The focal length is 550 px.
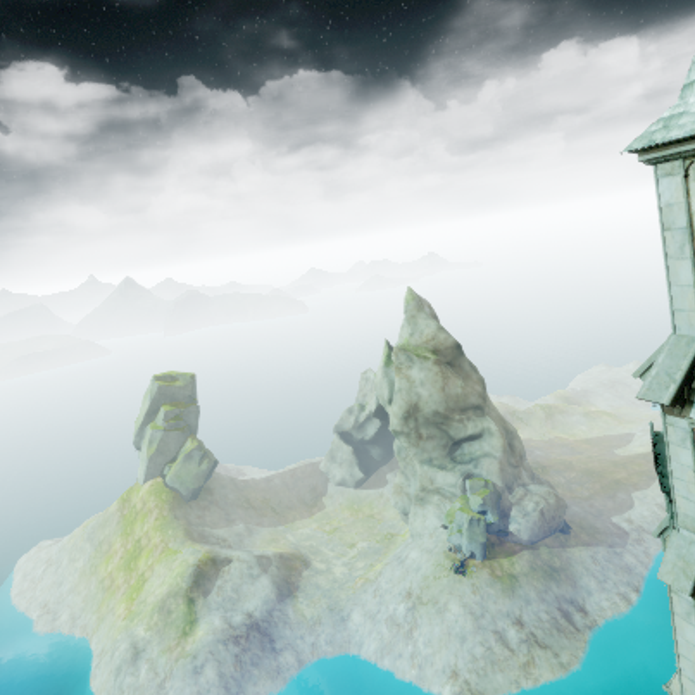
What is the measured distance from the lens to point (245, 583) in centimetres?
6568

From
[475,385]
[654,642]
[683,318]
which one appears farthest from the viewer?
[475,385]

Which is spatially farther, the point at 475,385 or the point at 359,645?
the point at 475,385

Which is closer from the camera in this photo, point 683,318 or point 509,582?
point 683,318

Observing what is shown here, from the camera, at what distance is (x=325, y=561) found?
72392mm

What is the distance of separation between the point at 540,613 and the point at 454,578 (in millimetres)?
8572

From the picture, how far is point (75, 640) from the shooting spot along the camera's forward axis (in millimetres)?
70307

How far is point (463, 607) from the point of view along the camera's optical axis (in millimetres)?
57327

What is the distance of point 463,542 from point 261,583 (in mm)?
23320

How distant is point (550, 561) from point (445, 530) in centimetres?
1133

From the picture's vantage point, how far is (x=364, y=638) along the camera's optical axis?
60714 millimetres

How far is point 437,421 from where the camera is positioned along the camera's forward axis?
7019 centimetres

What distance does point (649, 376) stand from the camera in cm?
1421

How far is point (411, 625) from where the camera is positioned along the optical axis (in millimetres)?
58518

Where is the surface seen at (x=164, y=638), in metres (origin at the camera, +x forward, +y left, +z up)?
(60.78, 18.93, -29.61)

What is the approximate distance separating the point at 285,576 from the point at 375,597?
446 inches

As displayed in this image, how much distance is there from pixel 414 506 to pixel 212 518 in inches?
1161

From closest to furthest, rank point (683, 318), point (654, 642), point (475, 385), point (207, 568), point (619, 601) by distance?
point (683, 318)
point (654, 642)
point (619, 601)
point (207, 568)
point (475, 385)

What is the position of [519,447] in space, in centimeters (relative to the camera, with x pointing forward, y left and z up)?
(7156, -2165, -1213)

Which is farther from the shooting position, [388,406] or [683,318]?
[388,406]

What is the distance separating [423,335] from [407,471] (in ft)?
57.6

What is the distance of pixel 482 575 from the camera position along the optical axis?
195ft

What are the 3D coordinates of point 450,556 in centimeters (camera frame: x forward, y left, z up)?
(6139, -1089, -2159)
